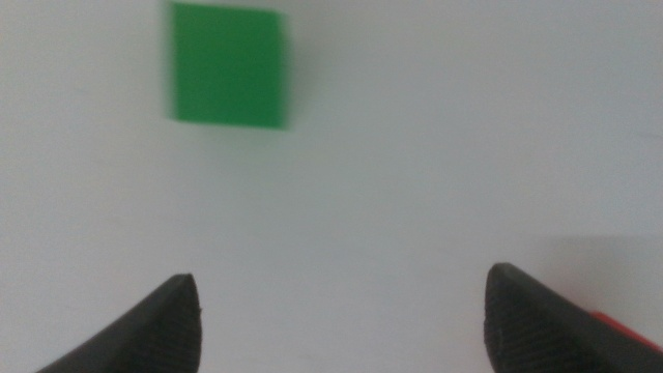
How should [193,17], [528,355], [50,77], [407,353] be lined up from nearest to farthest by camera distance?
1. [528,355]
2. [193,17]
3. [50,77]
4. [407,353]

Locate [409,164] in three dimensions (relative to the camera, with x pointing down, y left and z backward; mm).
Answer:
(-13, -45, -270)

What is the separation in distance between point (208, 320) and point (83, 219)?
0.087 meters

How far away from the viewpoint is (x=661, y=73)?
0.943ft

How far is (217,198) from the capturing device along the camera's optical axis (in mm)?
259

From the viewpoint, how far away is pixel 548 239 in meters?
0.285

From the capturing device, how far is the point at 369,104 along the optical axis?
264 millimetres

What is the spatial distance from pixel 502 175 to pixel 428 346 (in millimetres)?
110

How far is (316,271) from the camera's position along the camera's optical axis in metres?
0.269

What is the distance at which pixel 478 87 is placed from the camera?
0.272m

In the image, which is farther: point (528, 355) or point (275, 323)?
point (275, 323)

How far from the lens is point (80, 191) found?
0.820 ft

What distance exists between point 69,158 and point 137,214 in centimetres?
4.5

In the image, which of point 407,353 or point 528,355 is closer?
point 528,355

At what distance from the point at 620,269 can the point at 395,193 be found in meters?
0.152

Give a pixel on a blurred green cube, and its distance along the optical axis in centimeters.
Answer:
[229, 65], 20.6 centimeters

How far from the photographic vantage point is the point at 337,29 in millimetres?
258

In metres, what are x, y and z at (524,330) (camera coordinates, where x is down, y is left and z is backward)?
(0.030, -0.040, -0.097)
